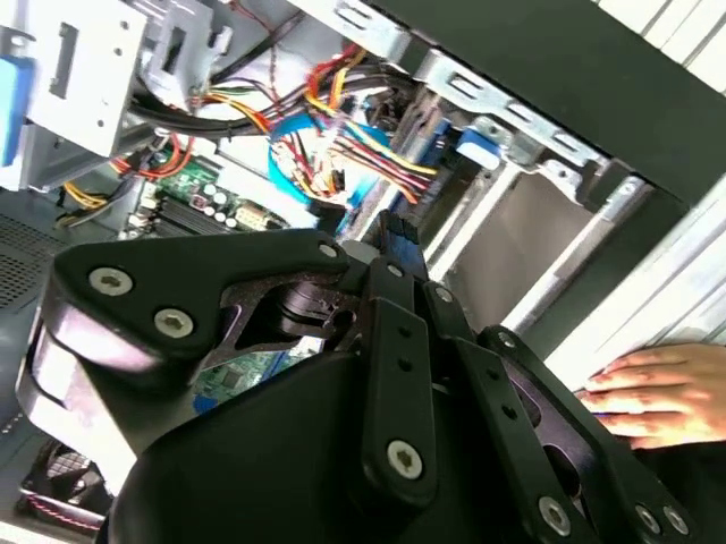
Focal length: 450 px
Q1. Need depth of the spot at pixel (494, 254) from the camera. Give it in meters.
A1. The spot at pixel (494, 254) sits about 0.32 m away.

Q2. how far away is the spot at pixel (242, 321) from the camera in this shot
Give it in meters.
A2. Depth: 0.10 m.

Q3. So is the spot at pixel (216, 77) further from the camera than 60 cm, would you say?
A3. no

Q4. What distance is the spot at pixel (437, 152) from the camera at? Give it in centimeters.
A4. 20 cm from the camera.

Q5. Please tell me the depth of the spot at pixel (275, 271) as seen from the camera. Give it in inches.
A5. 4 in from the camera.

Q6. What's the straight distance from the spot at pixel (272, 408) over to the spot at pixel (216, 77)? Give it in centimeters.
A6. Best guess: 31 cm.

